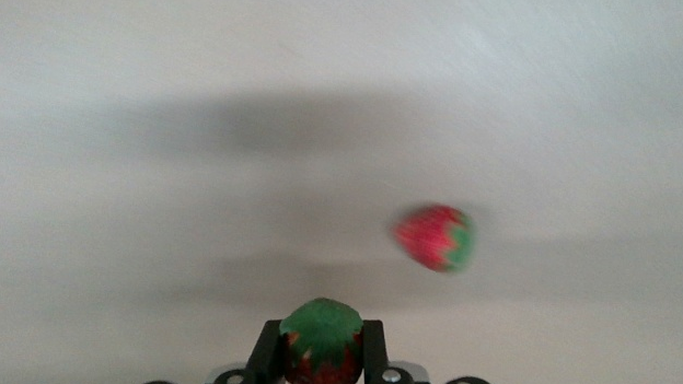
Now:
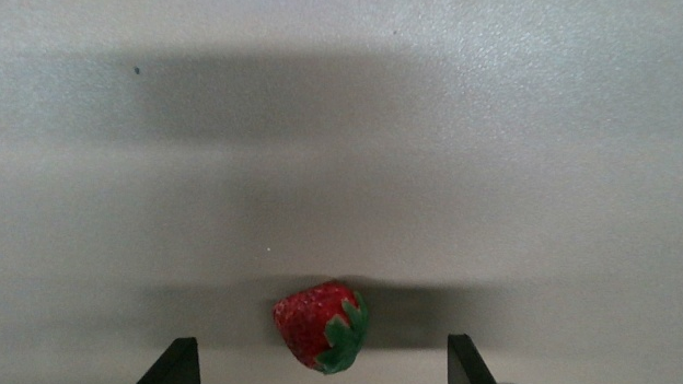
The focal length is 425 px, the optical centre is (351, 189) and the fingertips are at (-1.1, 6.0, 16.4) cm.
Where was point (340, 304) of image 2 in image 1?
[449, 218]
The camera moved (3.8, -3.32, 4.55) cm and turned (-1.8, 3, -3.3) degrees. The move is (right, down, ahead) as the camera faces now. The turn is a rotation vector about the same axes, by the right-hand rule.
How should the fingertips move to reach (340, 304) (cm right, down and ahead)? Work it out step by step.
Match in image 1: (449, 218)
Lens distortion: small
Without the rotation = (449, 218) rotated by (1.8, -3, 3.3) degrees = (424, 209)
Parallax in y = 209 − 304 = -95 px
Pixels from centre = 209 − 189 = 20 px
Depth = (focal length × move down − pixels from centre × move ahead) ÷ parallax = (425 × (-3.32) − 20 × 4.55) ÷ (-95) = (-1411 − 91) ÷ (-95) = -1502 ÷ (-95) = 15.8 cm
Right of the camera = (x − centre x) × depth ÷ focal length = (340 − 351) × 15.8 ÷ 425 = -0.4 cm
Down from the camera = (y − centre y) × depth ÷ focal length = (304 − 189) × 15.8 ÷ 425 = 4.3 cm
Offset = (right, down, depth) − fingertips = (-0.4, 4.3, 15.8) − (-1.1, 6.0, 16.4) = (0.7, -1.7, -0.6) cm
Is that point where the fingertips would close? maybe
